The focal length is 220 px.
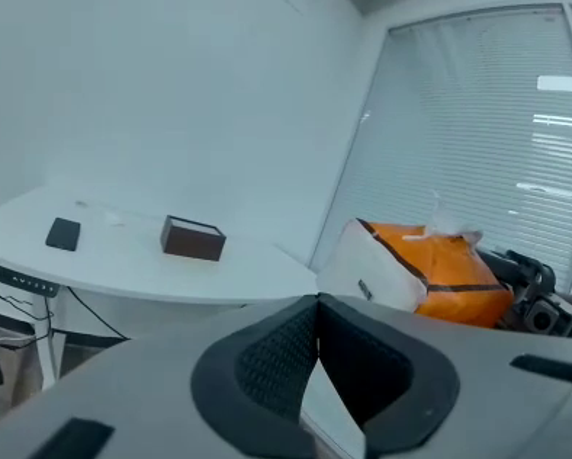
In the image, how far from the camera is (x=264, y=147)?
124.3cm

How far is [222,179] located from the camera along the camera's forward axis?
3.852ft

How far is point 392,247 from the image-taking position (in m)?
0.138

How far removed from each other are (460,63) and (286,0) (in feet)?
3.730

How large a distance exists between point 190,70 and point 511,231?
1.572 m

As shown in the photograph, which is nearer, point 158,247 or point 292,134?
point 158,247

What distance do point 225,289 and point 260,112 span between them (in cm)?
97.3

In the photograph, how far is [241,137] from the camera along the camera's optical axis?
114.8 cm

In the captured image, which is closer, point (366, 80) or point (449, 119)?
point (449, 119)

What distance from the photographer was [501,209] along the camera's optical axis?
0.617m

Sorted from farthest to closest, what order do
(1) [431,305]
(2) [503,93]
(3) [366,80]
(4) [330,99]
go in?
(4) [330,99] → (3) [366,80] → (2) [503,93] → (1) [431,305]

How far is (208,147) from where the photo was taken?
3.512 feet

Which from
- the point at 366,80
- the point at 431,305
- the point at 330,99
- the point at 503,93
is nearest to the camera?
the point at 431,305

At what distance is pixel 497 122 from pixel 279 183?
48.29 inches

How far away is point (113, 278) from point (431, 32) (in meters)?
1.884

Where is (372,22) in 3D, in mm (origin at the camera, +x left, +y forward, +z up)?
(-654, 1167, 1604)

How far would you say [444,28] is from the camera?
76.2 centimetres

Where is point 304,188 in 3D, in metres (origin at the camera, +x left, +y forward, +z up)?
(-0.120, 1.446, 0.275)

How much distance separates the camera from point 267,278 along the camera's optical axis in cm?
90.7

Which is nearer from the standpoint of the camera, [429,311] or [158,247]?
[429,311]

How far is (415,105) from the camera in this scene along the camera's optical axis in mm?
929

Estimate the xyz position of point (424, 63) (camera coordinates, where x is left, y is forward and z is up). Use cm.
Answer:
(-79.3, 88.3, 93.4)

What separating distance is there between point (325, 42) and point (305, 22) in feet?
0.702
